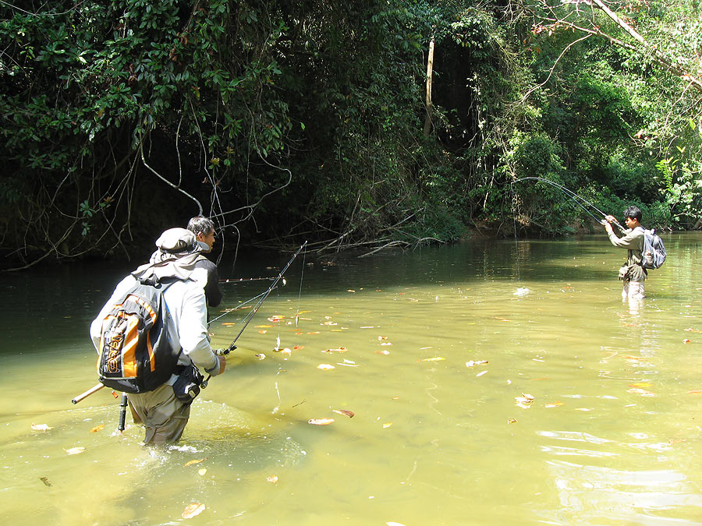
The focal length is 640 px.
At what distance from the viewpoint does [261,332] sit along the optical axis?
7770 millimetres

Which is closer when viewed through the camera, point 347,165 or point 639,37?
point 639,37

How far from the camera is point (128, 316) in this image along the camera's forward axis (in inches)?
135

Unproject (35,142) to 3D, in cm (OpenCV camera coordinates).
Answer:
(-537, -206, 1091)

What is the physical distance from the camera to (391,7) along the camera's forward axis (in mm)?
13039

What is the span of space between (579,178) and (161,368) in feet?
103

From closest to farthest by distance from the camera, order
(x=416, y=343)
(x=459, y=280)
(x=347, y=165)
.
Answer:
(x=416, y=343) < (x=459, y=280) < (x=347, y=165)

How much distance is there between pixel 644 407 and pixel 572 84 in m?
27.7

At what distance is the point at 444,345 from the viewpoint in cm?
693

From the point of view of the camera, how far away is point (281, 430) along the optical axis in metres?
4.50

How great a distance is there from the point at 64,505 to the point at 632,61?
27987mm

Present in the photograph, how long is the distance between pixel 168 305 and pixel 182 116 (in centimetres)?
780

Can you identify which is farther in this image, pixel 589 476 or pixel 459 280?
pixel 459 280

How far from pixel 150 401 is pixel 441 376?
280 cm

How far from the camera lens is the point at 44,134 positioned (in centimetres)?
1050

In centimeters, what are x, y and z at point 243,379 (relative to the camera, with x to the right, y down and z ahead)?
(-97, 106, 582)

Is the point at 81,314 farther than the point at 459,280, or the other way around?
the point at 459,280

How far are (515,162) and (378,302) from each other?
16.3 metres

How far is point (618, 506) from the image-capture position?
3326 millimetres

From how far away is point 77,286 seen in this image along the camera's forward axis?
11672mm

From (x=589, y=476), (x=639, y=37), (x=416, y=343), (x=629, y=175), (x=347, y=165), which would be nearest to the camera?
(x=589, y=476)

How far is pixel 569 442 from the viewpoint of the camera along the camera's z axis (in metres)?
4.18

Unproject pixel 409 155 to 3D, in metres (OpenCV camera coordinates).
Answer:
(1.84, -3.37, 20.05)
